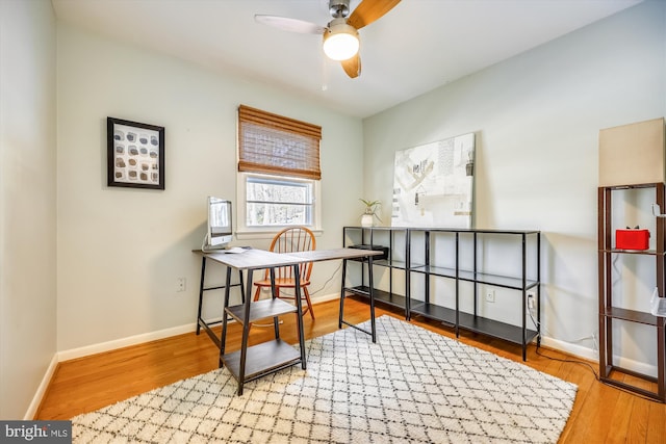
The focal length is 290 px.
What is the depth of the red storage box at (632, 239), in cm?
170.2
